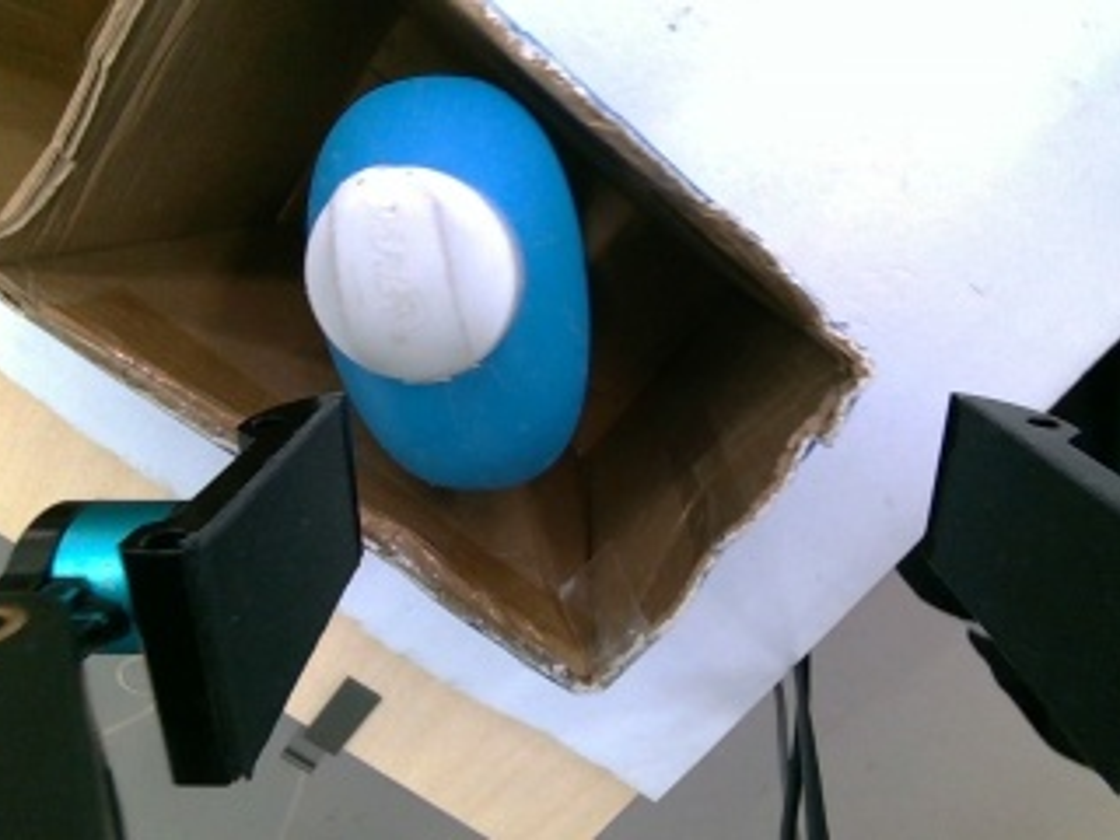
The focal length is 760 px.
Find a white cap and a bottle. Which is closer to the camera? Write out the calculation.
White cap: pixel (414, 271), depth ≈ 10.8 cm
Bottle: pixel (512, 376), depth ≈ 14.0 cm
Compare the depths: 10.8 < 14.0
Answer: white cap
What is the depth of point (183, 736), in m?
0.07
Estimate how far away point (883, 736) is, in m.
1.14
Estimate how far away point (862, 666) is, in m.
1.10
